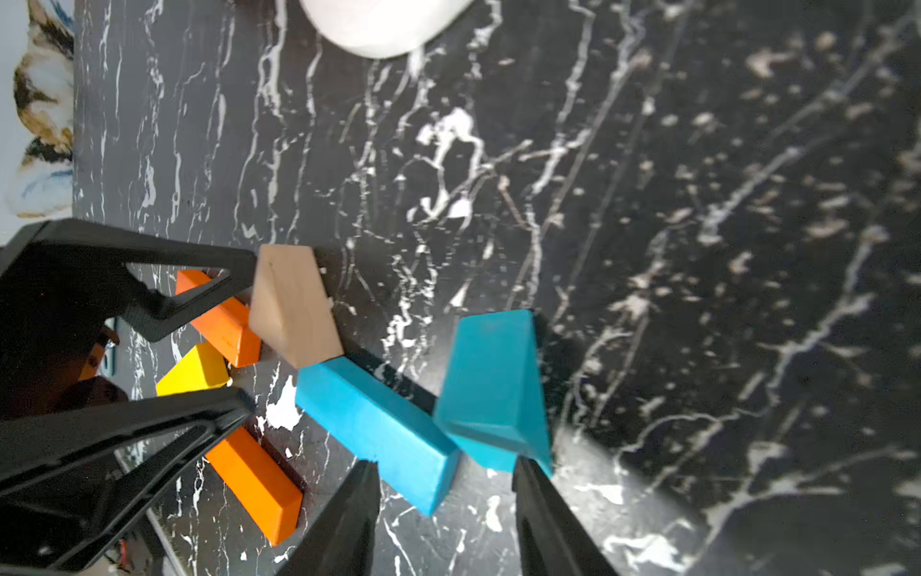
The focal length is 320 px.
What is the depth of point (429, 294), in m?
0.14
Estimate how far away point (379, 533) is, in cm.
16.3
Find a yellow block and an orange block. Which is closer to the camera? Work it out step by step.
Yellow block: pixel (199, 373), depth ≈ 22.3 cm
Orange block: pixel (270, 497), depth ≈ 18.7 cm
Depths: 18.7 < 22.3
Closer: orange block
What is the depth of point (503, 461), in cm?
11.4
